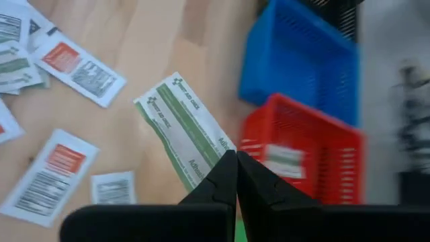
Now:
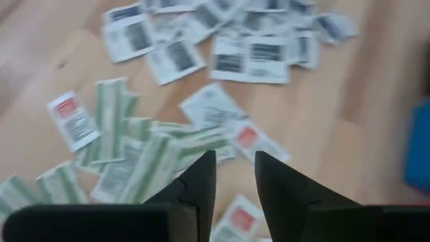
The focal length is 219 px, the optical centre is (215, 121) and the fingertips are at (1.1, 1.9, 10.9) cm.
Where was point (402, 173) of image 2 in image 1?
[237, 89]
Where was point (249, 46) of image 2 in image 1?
out of view
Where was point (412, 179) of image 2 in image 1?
[245, 93]
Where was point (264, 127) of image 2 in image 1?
[87, 45]
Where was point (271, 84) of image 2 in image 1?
out of view
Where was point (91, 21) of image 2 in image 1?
out of view
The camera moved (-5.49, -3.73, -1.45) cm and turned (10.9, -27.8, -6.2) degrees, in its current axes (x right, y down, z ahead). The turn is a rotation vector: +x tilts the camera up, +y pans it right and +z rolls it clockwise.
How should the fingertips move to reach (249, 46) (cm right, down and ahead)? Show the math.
Same point in image 1: out of view, so can't triangulate
Estimated depth ≈ 26.0 cm
Right of the camera = (x - centre x) * depth / focal length = (249 - 215) * 26.0 / 219 = 4.0 cm
Down from the camera = (y - centre y) * depth / focal length = (46 - 121) * 26.0 / 219 = -8.9 cm
Offset = (right, down, depth) - fingertips = (4.0, -8.9, 26.0) - (1.1, 1.9, 10.9) = (2.9, -10.8, 15.1) cm
Between the fingers? no
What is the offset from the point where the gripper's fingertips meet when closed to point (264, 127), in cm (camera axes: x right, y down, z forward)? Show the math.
Same point in image 1: (87, 45)
Lens distortion: small
Corrected for the turn = (87, 45) rotated by (-10.9, 27.8, 6.2) degrees = (213, 91)
Parallax in x = 213 - 264 = -51 px
Pixels from centre = 213 - 215 = -2 px
Depth = (focal length * move right - pixels from centre * move ahead) / parallax = (219 * (-5.49) - (-2) * (-1.45)) / (-51) = (-1202.31 - 2.9) / (-51) = -1205.21 / (-51) = 23.6 cm
Right of the camera = (x - centre x) * depth / focal length = (264 - 215) * 23.6 / 219 = 5.3 cm
Down from the camera = (y - centre y) * depth / focal length = (127 - 121) * 23.6 / 219 = 0.6 cm
Offset = (right, down, depth) - fingertips = (5.3, 0.6, 23.6) - (1.1, 1.9, 10.9) = (4.2, -1.3, 12.7) cm
Between the fingers? no
